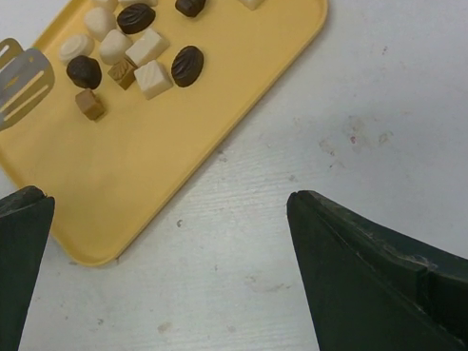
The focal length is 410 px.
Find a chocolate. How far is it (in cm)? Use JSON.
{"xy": [142, 46], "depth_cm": 37.0}
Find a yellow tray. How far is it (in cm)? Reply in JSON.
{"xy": [137, 165], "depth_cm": 36.1}
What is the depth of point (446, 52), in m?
0.299
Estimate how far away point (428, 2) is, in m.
0.312
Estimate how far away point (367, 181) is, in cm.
29.7
